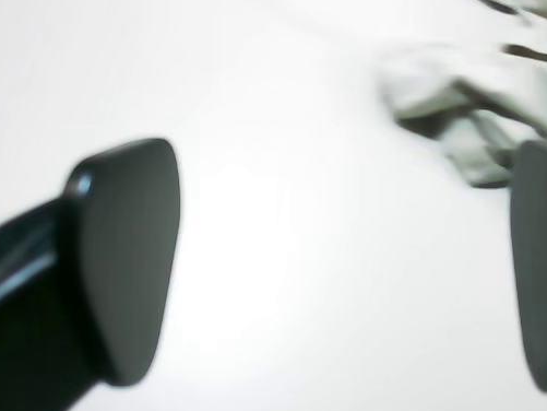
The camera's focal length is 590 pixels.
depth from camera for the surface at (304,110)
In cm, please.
32.2 centimetres
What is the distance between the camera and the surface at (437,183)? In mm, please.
293 millimetres
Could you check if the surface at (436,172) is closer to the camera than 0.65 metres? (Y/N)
Y
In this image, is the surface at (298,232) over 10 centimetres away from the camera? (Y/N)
Y
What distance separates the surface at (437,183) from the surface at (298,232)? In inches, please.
3.0 inches
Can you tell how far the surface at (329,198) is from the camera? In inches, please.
11.3 inches
